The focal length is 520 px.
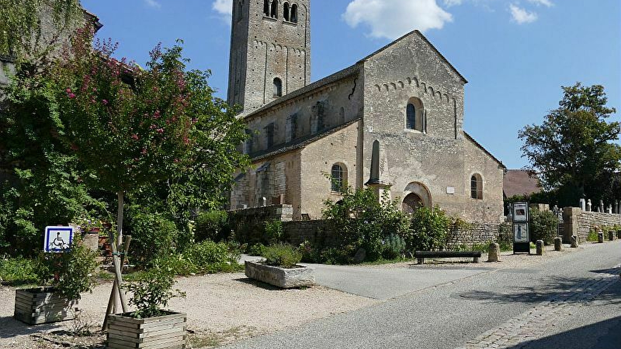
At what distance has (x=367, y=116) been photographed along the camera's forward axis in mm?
29047

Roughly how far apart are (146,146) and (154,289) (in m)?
2.03

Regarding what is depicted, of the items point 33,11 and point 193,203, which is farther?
point 193,203

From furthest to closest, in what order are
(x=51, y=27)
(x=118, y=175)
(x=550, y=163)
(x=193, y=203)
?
(x=550, y=163) → (x=51, y=27) → (x=193, y=203) → (x=118, y=175)

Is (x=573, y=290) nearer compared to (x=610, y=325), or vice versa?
(x=610, y=325)

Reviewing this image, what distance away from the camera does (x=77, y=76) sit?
9680 mm

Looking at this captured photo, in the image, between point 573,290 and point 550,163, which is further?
point 550,163

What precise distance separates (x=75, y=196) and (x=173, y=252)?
10.8 ft

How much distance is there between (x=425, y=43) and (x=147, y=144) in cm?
2673

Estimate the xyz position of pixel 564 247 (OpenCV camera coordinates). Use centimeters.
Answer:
(1128, 323, 2314)

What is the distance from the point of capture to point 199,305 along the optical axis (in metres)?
10.1

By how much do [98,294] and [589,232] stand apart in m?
26.8

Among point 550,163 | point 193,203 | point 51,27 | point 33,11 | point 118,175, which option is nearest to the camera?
point 118,175

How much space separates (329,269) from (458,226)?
6.92 m

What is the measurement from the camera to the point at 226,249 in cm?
1738

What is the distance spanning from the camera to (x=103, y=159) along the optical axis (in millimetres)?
7492

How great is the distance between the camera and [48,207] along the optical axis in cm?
1505

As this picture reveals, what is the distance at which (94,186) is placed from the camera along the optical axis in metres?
8.18

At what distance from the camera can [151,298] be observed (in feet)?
22.8

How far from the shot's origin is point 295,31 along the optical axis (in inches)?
2007

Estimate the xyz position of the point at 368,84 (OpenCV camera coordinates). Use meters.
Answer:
(3.27, -5.03, 29.22)

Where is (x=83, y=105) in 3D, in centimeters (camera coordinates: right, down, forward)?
(-324, -98, 745)

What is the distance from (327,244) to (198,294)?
9279 millimetres
